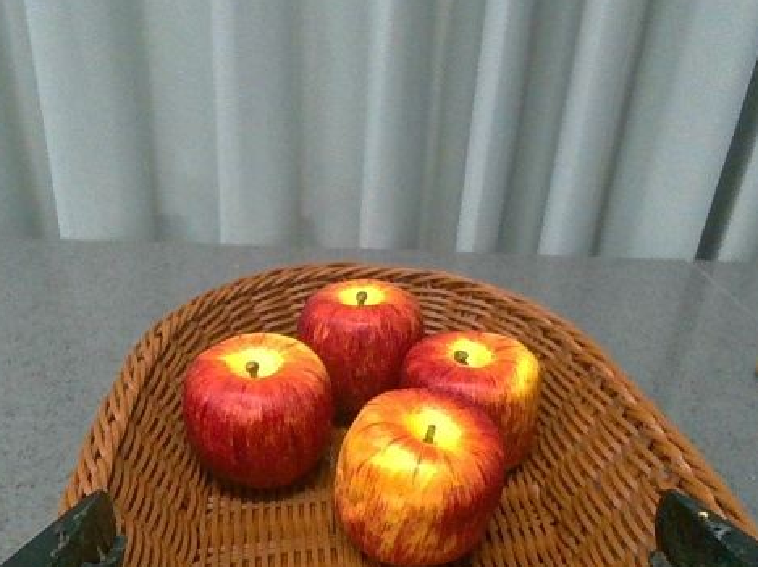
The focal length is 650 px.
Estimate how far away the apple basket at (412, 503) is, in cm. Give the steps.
Real size: about 23.8 cm
Edges: (63, 503), (737, 503)
Size in pixels = 737 - 63 = 674 px
Depth = focal length * real size / size in pixels = 650 * 23.8 / 674 = 23.0 cm
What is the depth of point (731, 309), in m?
0.54
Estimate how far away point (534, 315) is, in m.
0.37
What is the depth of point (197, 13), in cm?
57.9
